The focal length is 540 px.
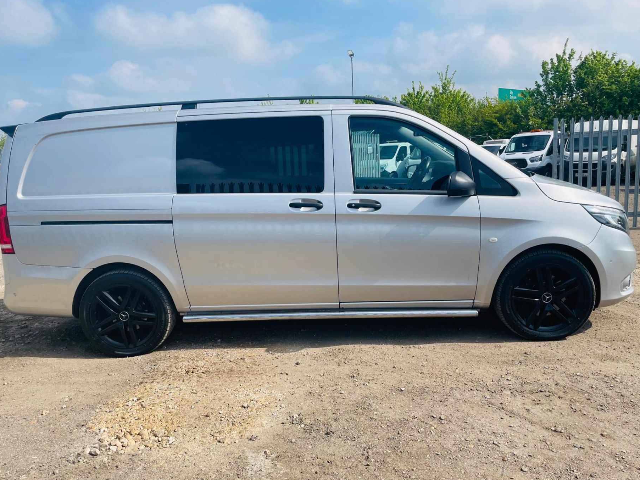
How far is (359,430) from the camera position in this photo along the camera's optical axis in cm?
320

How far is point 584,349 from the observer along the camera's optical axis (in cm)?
431

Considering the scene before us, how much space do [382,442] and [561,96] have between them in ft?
116

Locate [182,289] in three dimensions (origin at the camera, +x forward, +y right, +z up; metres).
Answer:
(4.49, -1.15, -0.42)

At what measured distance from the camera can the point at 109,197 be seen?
439 centimetres

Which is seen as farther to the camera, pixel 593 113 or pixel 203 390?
pixel 593 113

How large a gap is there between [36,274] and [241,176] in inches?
76.4

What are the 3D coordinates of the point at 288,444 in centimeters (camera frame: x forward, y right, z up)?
(309, -18, -118)

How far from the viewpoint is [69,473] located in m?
2.92

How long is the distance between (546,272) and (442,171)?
46.3 inches

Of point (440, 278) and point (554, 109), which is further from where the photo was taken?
point (554, 109)

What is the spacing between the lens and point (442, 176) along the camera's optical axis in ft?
14.6

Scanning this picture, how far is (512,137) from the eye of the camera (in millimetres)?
21637

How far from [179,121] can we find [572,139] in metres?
8.09

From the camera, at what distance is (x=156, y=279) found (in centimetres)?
450

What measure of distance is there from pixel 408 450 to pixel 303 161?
239 cm

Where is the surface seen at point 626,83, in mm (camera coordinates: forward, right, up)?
(31170, 17815, 9086)

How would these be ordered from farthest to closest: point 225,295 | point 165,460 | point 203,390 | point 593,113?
point 593,113, point 225,295, point 203,390, point 165,460

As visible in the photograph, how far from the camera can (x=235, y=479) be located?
2.80 metres

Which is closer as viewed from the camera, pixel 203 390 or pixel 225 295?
pixel 203 390

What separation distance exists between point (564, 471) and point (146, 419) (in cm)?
244

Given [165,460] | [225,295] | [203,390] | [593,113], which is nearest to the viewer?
[165,460]

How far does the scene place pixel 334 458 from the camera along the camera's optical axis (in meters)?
2.94
